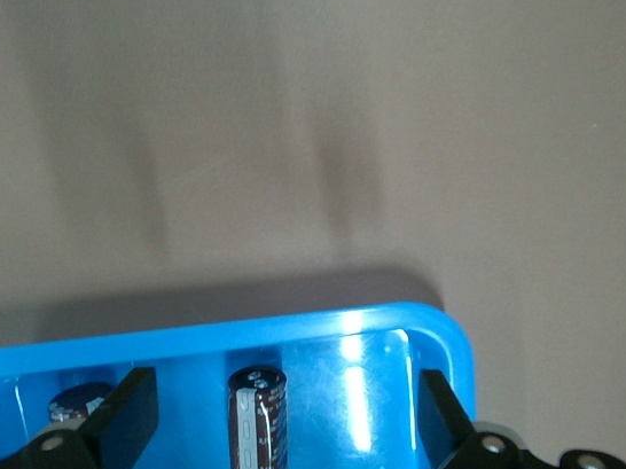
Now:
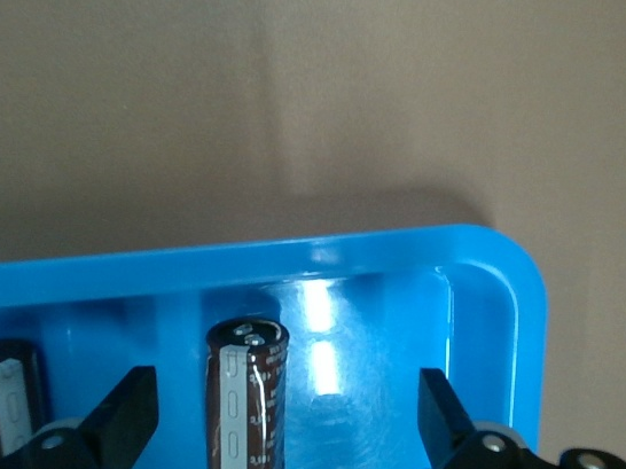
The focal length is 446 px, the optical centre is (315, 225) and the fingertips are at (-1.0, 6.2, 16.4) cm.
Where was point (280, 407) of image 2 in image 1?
[281, 432]
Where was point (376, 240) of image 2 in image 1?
[346, 314]
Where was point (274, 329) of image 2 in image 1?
[275, 375]
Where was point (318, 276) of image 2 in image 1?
[305, 340]
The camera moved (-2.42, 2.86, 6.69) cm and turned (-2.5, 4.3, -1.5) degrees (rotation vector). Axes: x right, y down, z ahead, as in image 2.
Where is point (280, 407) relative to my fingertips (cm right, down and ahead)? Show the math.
In image 1: (281, 432)
Lens distortion: small
Corrected for the turn = (281, 432) rotated by (2.5, -4.3, 1.5) degrees = (243, 409)
Shift in x = 243 − 280 = -37 px
Pixels from centre = 243 − 315 = -72 px
Depth = (focal length × move right − pixels from centre × move ahead) / shift = (446 × (-2.42) − (-72) × 6.69) / (-37) = (-1079.32 − (-481.68)) / (-37) = -597.64 / (-37) = 16.2 cm
Right of the camera = (x − centre x) × depth / focal length = (280 − 315) × 16.2 / 446 = -1.3 cm
Down from the camera = (y − centre y) × depth / focal length = (407 − 225) × 16.2 / 446 = 6.6 cm
Offset = (right, down, depth) − fingertips = (-1.3, 6.6, 16.2) − (-1.0, 6.2, 16.4) = (-0.3, 0.4, -0.2) cm
Between the fingers? yes
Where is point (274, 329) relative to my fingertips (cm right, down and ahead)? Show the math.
In image 1: (275, 375)
Lens distortion: small
Corrected for the turn = (275, 375) rotated by (2.5, -4.3, 1.5) degrees = (238, 353)
Shift in x = 238 − 274 = -36 px
Pixels from centre = 238 − 315 = -77 px
Depth = (focal length × move right − pixels from centre × move ahead) / shift = (446 × (-2.42) − (-77) × 6.69) / (-36) = (-1079.32 − (-515.13)) / (-36) = -564.19 / (-36) = 15.7 cm
Right of the camera = (x − centre x) × depth / focal length = (274 − 315) × 15.7 / 446 = -1.4 cm
Down from the camera = (y − centre y) × depth / focal length = (329 − 225) × 15.7 / 446 = 3.7 cm
Offset = (right, down, depth) − fingertips = (-1.4, 3.7, 15.7) − (-1.0, 6.2, 16.4) = (-0.4, -2.5, -0.7) cm
Between the fingers? no
